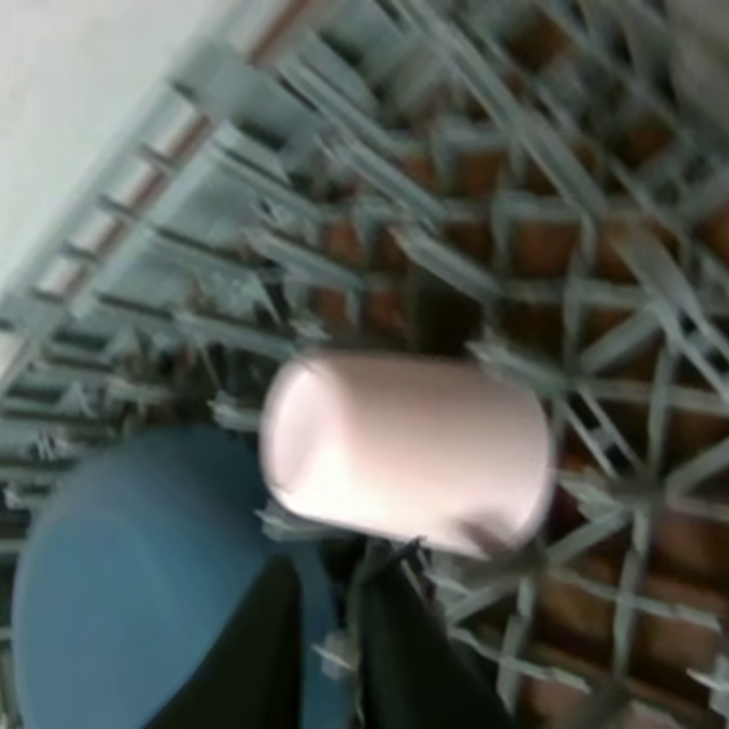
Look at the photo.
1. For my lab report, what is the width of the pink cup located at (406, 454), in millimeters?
62mm
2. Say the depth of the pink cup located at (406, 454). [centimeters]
20.4cm
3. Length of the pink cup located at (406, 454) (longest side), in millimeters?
108mm
